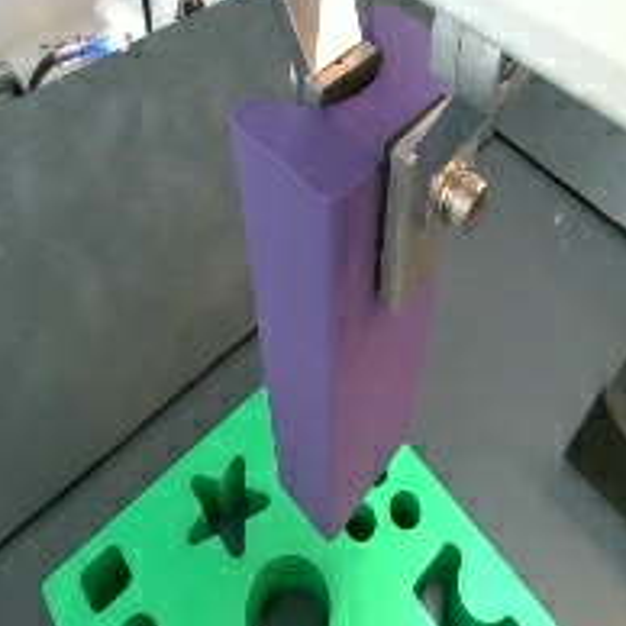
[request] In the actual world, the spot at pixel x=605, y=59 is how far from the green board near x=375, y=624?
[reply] Roughly 28.8 cm.
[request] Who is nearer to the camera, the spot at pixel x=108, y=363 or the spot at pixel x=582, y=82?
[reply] The spot at pixel x=582, y=82.
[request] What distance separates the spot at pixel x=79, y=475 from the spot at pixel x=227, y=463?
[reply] Roughly 13.1 cm.
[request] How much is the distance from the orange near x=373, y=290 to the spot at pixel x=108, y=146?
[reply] No orange in this image.
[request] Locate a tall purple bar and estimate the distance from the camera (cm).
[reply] x=340, y=285, 13.0 cm
